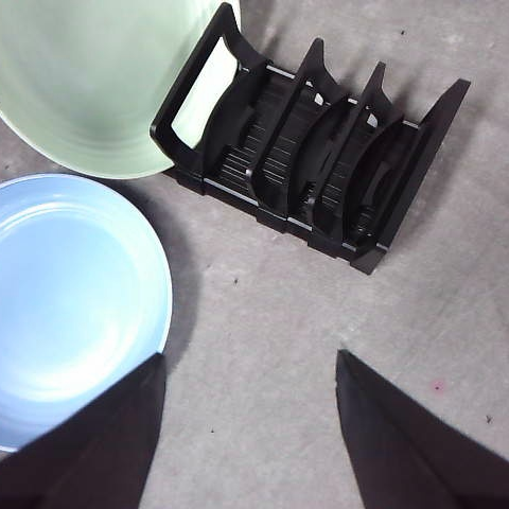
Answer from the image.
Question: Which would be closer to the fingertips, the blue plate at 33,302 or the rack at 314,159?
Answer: the rack

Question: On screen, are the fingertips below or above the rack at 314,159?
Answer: below

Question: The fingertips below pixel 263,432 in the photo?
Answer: no

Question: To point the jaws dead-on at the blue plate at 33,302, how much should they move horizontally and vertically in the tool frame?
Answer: left 16.4 cm, down 9.6 cm

